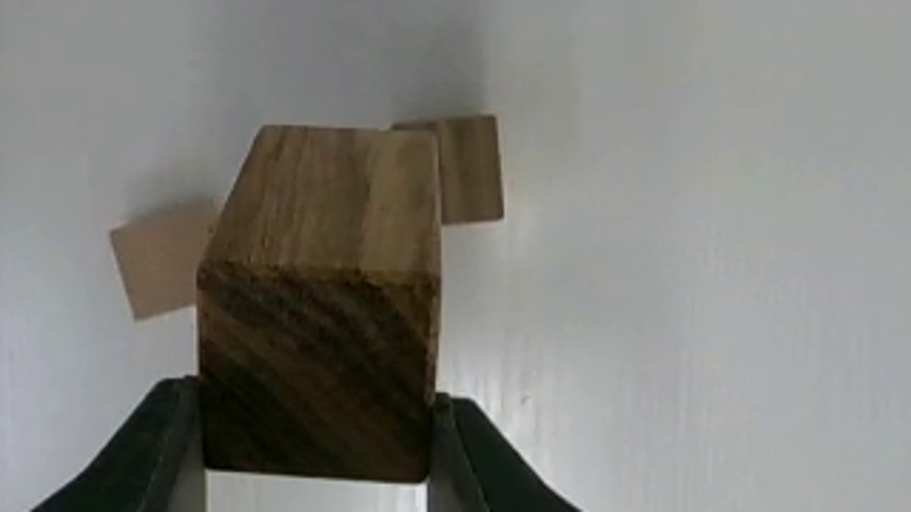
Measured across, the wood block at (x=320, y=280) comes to 2.9 centimeters.
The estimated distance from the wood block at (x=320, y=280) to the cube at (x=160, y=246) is 22.4 centimeters.
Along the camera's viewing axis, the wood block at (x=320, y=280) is 13.2 centimeters out.
